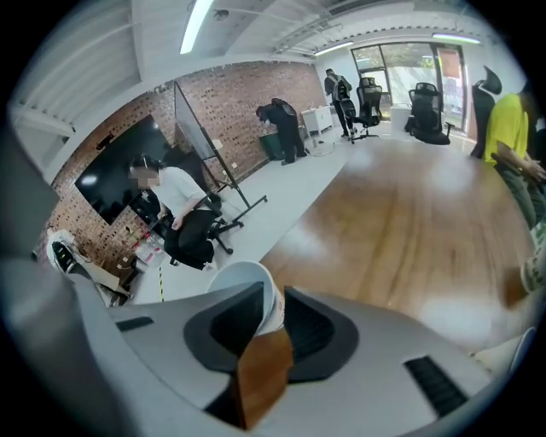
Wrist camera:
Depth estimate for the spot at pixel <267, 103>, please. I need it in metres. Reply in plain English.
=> I'd estimate 2.47 metres.
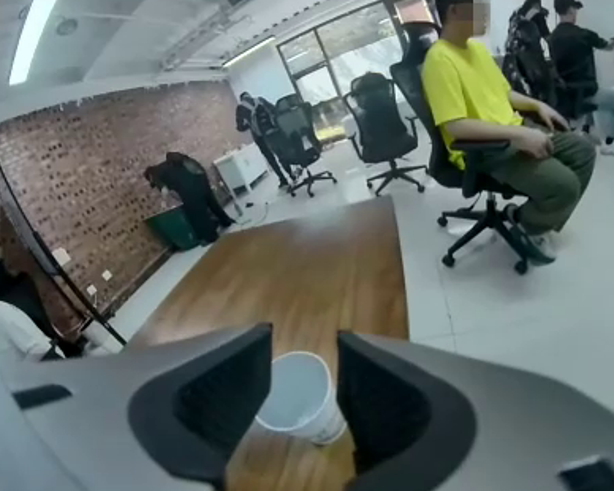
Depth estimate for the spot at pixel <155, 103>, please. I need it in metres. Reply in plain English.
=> I'd estimate 2.99 metres.
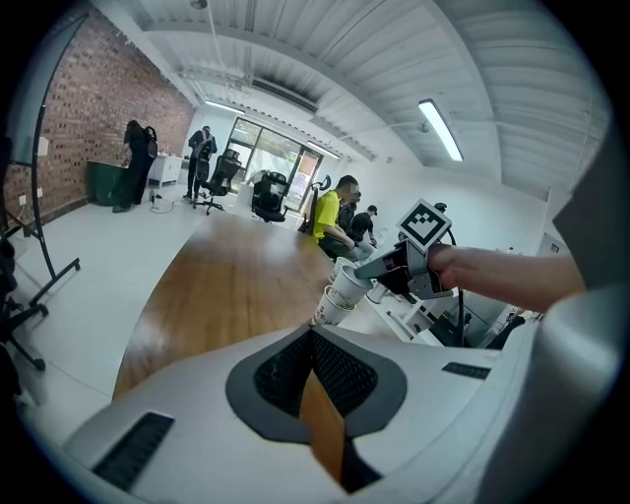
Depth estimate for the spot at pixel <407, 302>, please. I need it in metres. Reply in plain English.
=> I'd estimate 2.50 metres.
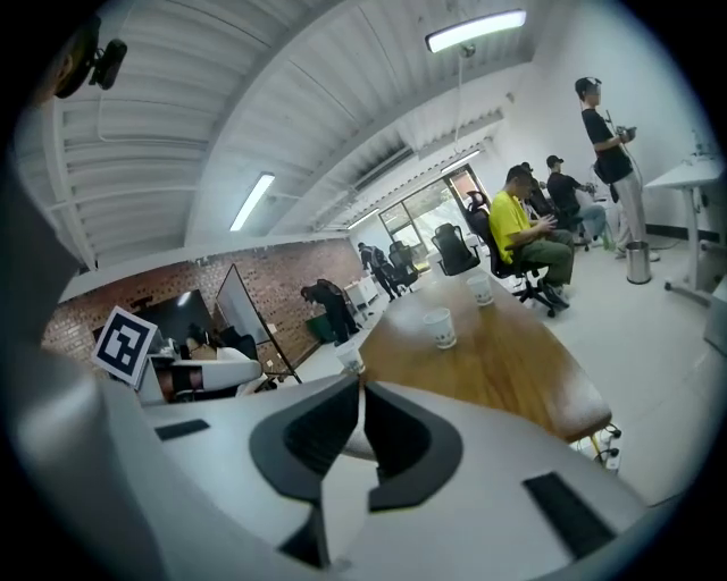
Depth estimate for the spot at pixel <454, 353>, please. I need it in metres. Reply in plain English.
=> I'd estimate 0.38 metres.
